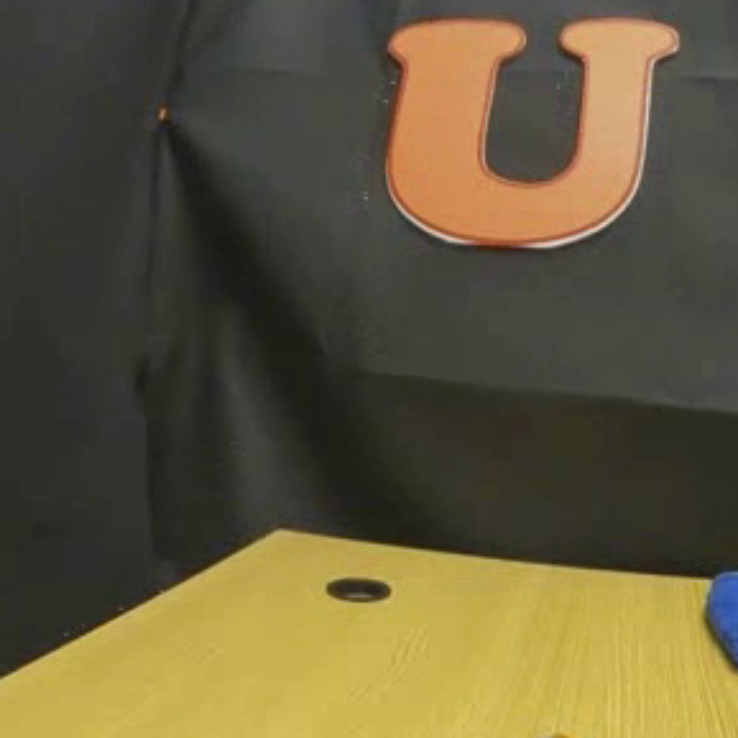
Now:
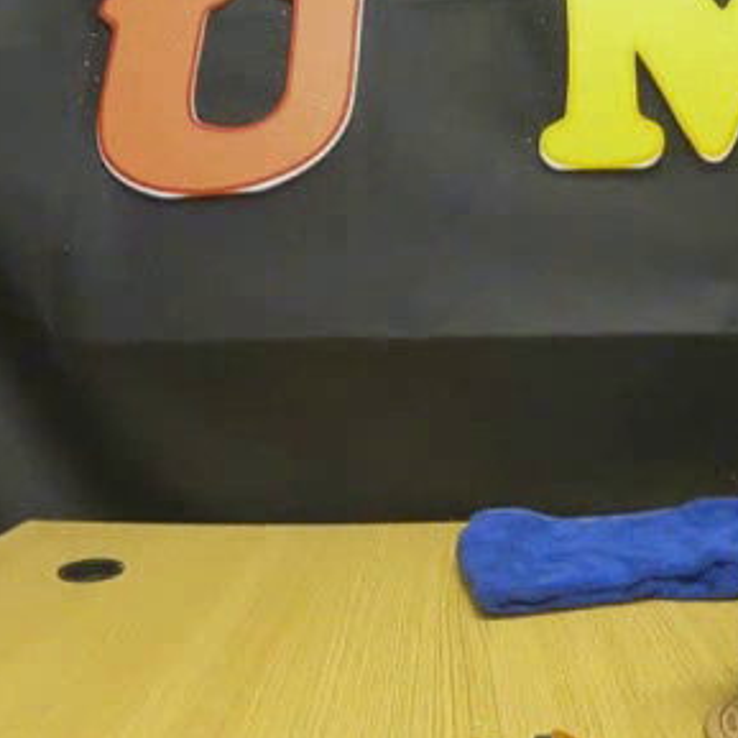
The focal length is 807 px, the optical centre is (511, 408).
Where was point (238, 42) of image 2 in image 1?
[529, 97]
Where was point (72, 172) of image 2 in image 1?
[358, 204]
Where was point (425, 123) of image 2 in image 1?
[706, 200]
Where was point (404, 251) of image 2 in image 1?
[685, 323]
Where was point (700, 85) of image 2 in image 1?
out of view
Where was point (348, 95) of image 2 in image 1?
[637, 164]
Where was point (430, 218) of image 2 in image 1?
[712, 294]
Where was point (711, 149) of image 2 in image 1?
out of view
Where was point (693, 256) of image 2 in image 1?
out of view
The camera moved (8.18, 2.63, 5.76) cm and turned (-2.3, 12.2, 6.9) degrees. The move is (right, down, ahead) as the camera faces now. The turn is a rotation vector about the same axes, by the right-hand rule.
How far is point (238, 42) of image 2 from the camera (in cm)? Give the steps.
Match in image 1: (529, 97)
Lens distortion: too large to triangulate
Depth ≈ 68.9 cm
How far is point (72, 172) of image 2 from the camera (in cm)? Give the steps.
Match in image 1: (358, 204)
Lens distortion: too large to triangulate
Depth ≈ 69.0 cm
